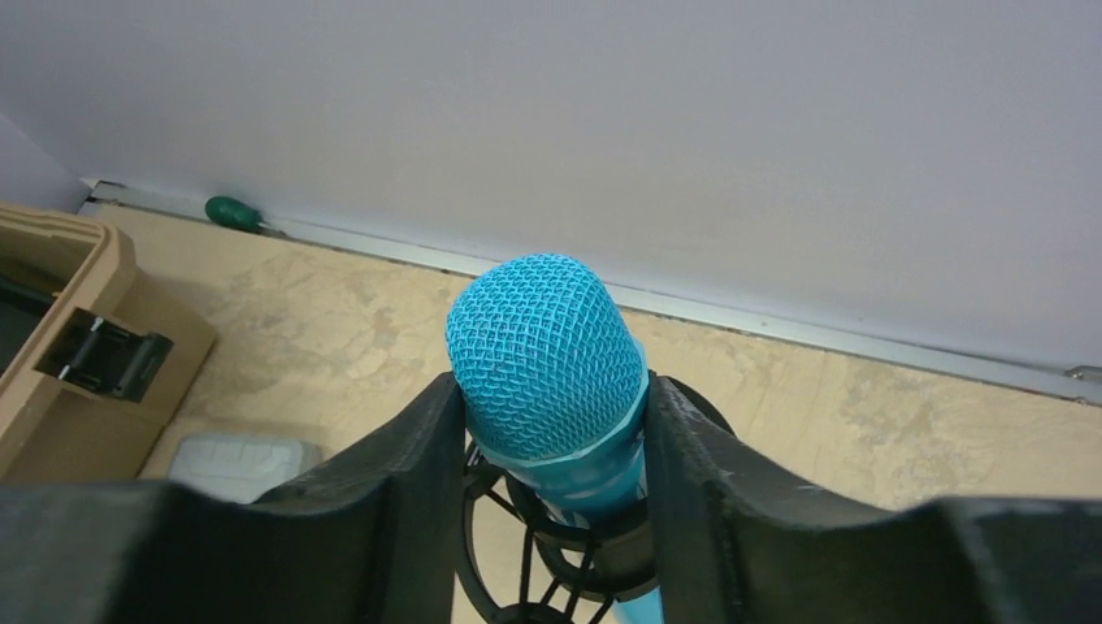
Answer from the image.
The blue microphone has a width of 4 centimetres.
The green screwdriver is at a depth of 64 centimetres.
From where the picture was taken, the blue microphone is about 13 centimetres away.
